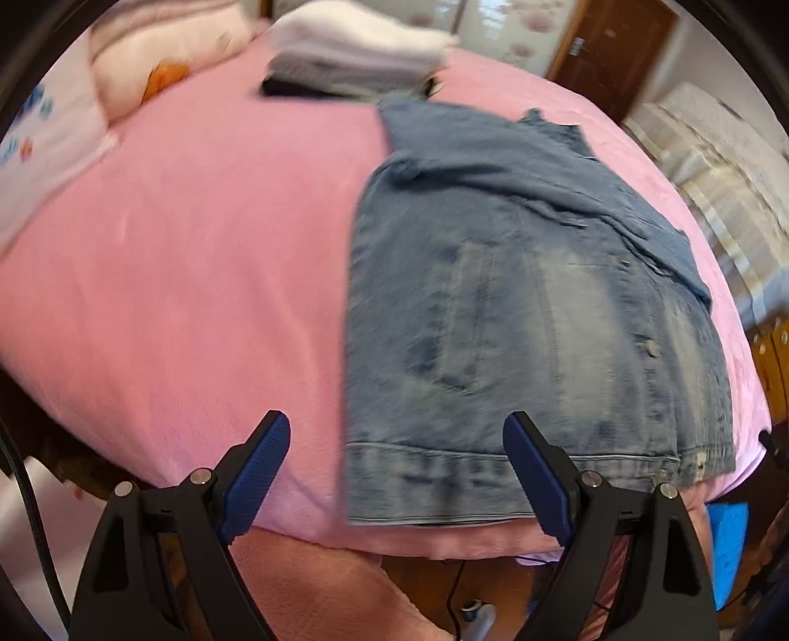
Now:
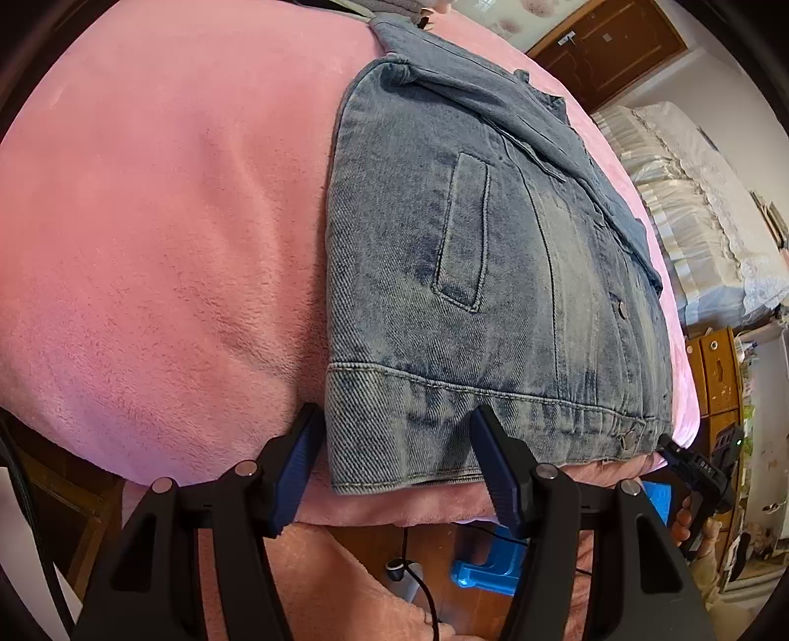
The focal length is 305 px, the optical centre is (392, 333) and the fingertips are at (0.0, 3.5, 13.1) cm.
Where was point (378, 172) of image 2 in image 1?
[383, 291]
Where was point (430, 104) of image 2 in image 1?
[436, 192]
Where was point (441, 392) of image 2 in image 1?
[438, 458]
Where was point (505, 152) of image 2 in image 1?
[513, 220]
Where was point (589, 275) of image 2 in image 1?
[602, 328]
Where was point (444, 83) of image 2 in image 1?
[446, 169]
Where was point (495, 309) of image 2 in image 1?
[488, 388]
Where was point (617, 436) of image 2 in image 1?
[645, 477]
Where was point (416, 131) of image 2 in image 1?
[419, 235]
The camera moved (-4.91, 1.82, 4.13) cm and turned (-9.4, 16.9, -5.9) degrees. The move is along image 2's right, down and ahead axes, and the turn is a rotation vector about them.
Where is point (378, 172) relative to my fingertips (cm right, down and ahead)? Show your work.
Same point in image 1: (383, 291)
Lens distortion: large, but it has little effect on this depth
Without the rotation = (383, 291) rotated by (9.4, -16.9, 5.9) degrees = (295, 229)
Parallax in x = 295 − 378 = -83 px
Pixels from centre = 295 − 392 = -97 px
Depth = (focal length × move right − pixels from centre × move ahead) / parallax = (305 × (-4.91) − (-97) × 4.13) / (-83) = (-1497.55 − (-400.61)) / (-83) = -1096.94 / (-83) = 13.2 cm
Right of the camera ≈ -0.7 cm
Down from the camera ≈ -7.7 cm
Offset = (right, down, depth) − fingertips = (-0.7, -7.7, 13.2) − (0.0, 3.5, 13.1) = (-0.7, -11.2, 0.1) cm
Is that point where the fingertips would close? no
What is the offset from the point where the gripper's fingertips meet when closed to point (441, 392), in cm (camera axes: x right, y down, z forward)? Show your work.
Same point in image 1: (438, 458)
Lens distortion: small
Without the rotation = (438, 458) rotated by (9.4, -16.9, 5.9) degrees = (337, 402)
Parallax in x = 337 − 441 = -104 px
Pixels from centre = 337 − 392 = -55 px
Depth = (focal length × move right − pixels from centre × move ahead) / parallax = (305 × (-4.91) − (-55) × 4.13) / (-104) = (-1497.55 − (-227.15)) / (-104) = -1270.4 / (-104) = 12.2 cm
Right of the camera = (x − centre x) × depth / focal length = (441 − 392) × 12.2 / 305 = 2.0 cm
Down from the camera = (y − centre y) × depth / focal length = (392 − 333) × 12.2 / 305 = 2.4 cm
Offset = (right, down, depth) − fingertips = (2.0, 2.4, 12.2) − (0.0, 3.5, 13.1) = (2.0, -1.1, -0.9) cm
Is that point where the fingertips would close? maybe
